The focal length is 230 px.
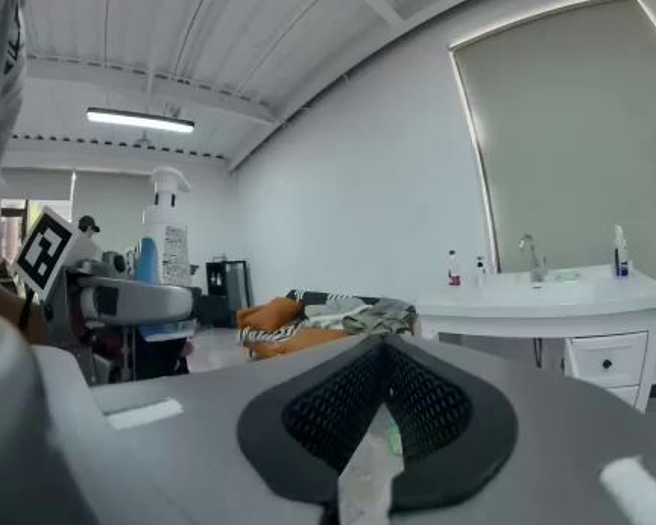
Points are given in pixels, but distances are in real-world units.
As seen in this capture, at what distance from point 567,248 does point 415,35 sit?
77.09 inches

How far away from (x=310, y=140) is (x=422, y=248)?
1.709m

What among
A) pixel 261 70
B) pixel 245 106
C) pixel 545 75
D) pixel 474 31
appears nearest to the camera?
pixel 545 75

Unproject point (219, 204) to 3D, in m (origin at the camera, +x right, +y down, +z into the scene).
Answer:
(-1.888, -0.932, 3.823)

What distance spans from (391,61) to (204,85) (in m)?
1.965

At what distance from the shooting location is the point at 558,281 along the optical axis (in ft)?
2.472

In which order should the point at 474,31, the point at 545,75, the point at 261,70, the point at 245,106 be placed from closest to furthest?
the point at 545,75, the point at 474,31, the point at 261,70, the point at 245,106

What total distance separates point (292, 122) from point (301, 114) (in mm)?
199

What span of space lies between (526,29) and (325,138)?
1.972 metres

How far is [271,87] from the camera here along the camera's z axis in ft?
6.894

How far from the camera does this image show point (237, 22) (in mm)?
1212

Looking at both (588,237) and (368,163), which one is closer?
(588,237)

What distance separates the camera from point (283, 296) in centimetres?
297.0

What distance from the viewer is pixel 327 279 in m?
2.249

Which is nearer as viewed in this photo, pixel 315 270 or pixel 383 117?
pixel 383 117

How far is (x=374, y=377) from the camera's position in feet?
0.344

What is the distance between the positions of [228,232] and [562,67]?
455.4 cm

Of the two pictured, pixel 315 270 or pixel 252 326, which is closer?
pixel 252 326

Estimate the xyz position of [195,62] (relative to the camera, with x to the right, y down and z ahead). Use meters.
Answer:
(-1.388, -1.761, 1.605)

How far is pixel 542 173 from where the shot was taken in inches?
34.91

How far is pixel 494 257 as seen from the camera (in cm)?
119.7

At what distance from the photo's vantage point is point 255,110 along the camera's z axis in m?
2.382

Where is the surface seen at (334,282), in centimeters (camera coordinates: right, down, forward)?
(6.0, 19.1, 216.8)
